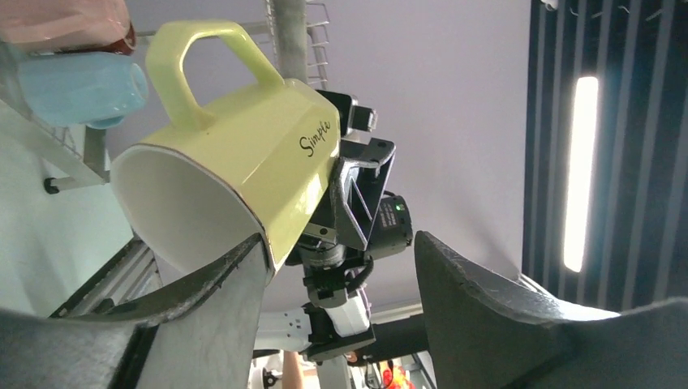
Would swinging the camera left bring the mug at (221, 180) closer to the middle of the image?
yes
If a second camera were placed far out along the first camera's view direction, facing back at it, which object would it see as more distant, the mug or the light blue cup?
the mug
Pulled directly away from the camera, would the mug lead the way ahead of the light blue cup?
no
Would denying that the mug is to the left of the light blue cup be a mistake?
no
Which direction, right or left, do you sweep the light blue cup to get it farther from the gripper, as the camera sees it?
left
